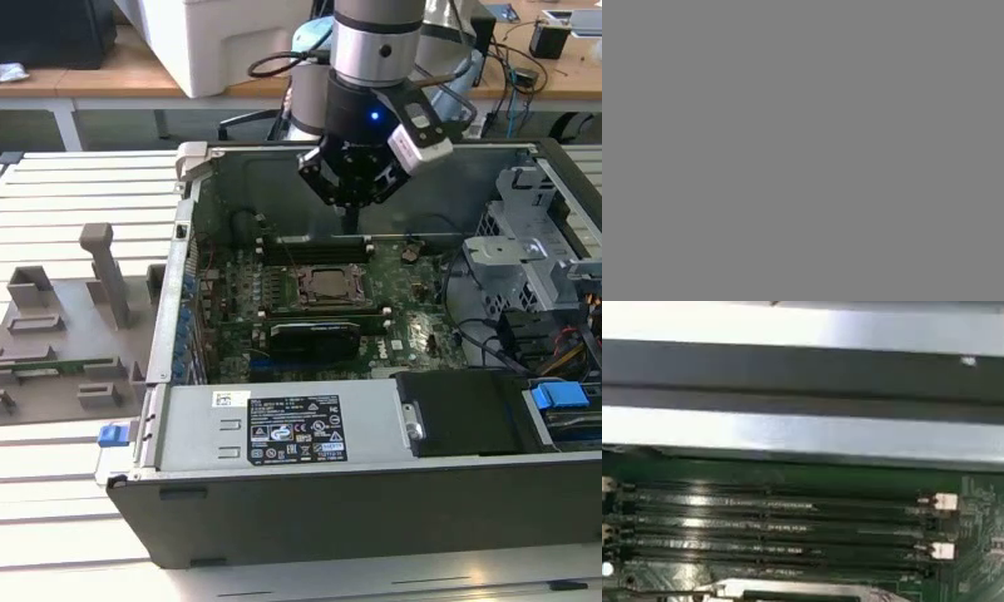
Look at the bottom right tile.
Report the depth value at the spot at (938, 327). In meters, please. The depth is 0.258 m.
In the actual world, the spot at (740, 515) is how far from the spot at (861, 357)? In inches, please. About 6.4 in.
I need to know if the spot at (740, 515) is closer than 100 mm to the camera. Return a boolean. False
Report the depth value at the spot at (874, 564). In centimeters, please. The camera is 24.0 cm from the spot at (874, 564).
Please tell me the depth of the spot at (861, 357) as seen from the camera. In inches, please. Its depth is about 3.8 in.
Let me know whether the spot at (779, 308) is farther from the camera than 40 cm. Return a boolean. False
